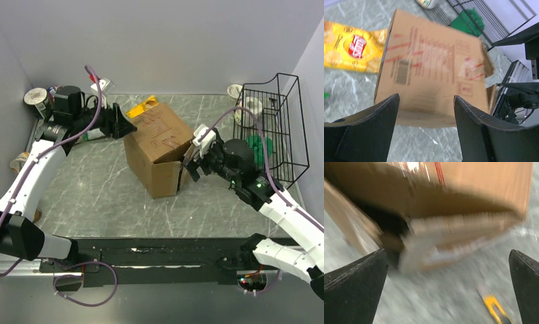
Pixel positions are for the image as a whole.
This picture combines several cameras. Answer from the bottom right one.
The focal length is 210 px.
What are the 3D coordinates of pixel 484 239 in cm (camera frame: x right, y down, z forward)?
(4.7, -0.3, 18.6)

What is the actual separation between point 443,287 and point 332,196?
0.277 m

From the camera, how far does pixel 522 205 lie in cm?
15.2

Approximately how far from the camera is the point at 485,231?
0.160 metres

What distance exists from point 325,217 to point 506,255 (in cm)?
34.3

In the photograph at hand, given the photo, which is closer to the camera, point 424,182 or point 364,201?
point 424,182

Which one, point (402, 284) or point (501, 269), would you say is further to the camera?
point (501, 269)

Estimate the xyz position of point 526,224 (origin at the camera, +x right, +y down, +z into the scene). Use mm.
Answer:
(208, -41, 447)

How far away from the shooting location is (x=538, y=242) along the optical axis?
0.442 meters

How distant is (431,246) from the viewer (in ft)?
0.631

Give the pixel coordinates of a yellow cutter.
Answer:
(503, 317)

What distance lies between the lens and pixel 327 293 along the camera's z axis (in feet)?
0.289

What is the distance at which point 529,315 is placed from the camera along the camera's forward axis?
108 mm

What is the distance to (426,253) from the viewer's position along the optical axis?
0.221 m

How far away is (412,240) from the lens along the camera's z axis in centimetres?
16.0

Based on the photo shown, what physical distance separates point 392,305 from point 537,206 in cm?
37.1

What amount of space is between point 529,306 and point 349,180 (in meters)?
0.159

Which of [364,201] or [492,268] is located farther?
[492,268]
